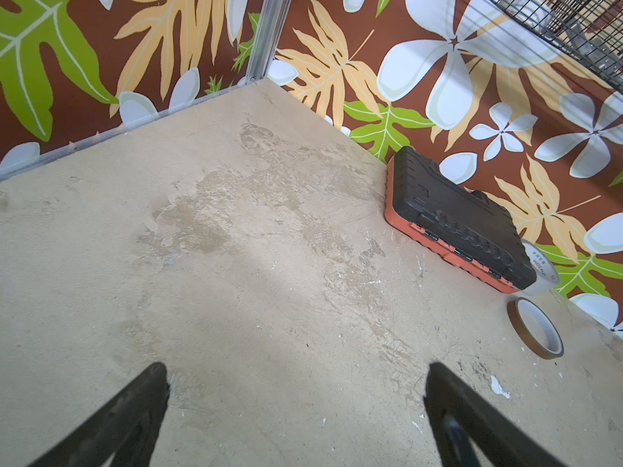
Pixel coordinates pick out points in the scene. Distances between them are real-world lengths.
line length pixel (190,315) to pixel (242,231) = 10.8 centimetres
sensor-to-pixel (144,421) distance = 7.9 centimetres
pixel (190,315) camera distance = 23.2 centimetres
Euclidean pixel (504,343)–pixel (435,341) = 14.5 centimetres
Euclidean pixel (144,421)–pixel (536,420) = 46.4 centimetres
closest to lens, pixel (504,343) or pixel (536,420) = pixel (536,420)
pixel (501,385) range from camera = 36.0 centimetres
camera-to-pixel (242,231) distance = 30.8 centimetres
